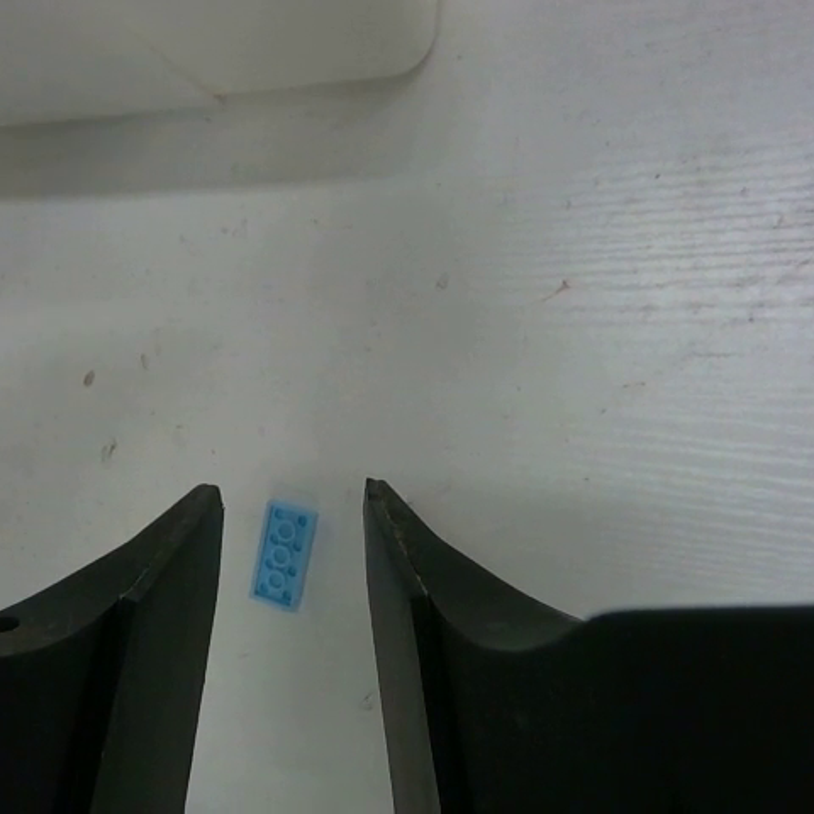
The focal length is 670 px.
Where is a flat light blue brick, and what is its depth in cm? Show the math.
Position in the image: (284, 553)
Edge pixels: (274, 604), (294, 504)
Size in the image = √((294 - 274)² + (604 - 504)²) = 102 px
Physical size ≈ 3.2 cm
Depth = focal length · physical size / size in the image = 670 · 3.2 / 102 = 21.0 cm
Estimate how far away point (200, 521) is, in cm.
12.1
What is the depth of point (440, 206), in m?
0.191
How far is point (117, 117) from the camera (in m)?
0.235
